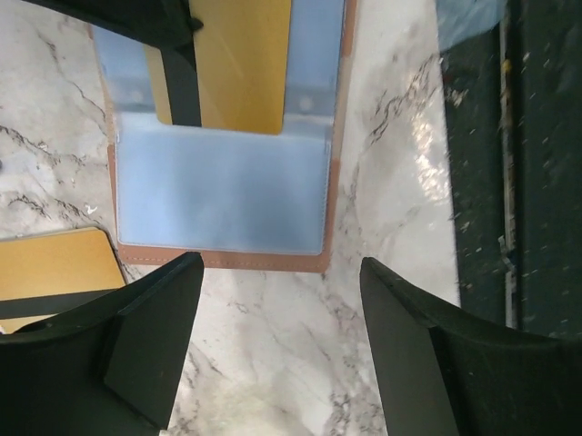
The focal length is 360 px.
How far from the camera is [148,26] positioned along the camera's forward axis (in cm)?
11.9

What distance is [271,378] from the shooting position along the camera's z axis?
0.710 feet

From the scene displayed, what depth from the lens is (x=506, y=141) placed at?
16.4cm

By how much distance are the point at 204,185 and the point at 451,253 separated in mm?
125

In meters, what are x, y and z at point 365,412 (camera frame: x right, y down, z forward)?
(0.045, 0.120, 0.223)

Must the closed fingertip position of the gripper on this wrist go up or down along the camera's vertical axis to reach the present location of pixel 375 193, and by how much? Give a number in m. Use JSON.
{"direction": "up", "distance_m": 0.032}

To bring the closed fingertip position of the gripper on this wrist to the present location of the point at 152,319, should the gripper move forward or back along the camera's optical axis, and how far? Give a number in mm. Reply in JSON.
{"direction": "back", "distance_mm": 48}

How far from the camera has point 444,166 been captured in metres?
0.159

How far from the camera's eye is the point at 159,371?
0.351 feet

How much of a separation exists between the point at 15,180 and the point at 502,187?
0.795 feet

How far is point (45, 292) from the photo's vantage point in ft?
0.650

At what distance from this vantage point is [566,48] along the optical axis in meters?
0.140

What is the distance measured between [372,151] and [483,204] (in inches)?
2.67

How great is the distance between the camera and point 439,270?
180 millimetres

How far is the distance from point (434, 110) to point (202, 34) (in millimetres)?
98

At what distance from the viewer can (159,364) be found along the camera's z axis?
4.20 inches

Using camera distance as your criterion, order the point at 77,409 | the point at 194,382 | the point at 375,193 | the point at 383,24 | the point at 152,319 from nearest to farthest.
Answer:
the point at 77,409, the point at 152,319, the point at 383,24, the point at 375,193, the point at 194,382

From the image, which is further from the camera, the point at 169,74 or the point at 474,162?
the point at 474,162

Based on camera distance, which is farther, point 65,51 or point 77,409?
point 65,51

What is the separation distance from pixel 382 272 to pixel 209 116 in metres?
0.097

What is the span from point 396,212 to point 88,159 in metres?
0.149

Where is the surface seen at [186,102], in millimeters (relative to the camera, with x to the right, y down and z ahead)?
(-45, -51, 150)

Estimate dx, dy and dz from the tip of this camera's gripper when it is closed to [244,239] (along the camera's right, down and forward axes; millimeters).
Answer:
(-18, -10, 31)

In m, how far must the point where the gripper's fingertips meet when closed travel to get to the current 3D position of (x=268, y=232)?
0.032

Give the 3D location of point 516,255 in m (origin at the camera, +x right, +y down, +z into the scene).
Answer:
(0.114, 0.017, 0.180)

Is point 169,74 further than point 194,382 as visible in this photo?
No

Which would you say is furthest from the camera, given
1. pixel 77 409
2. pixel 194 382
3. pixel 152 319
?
pixel 194 382
